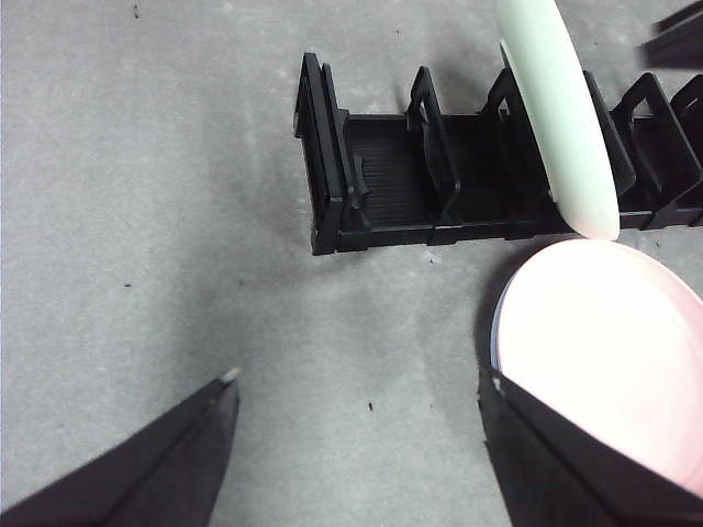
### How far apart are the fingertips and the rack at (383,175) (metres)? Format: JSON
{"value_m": 0.301}

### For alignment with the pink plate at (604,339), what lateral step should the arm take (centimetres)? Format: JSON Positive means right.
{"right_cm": 19.0}

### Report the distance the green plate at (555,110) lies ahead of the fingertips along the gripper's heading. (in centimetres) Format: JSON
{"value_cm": 19.2}

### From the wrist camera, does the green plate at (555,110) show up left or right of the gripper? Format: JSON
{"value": "right"}

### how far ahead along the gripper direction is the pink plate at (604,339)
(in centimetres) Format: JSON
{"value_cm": 24.1}

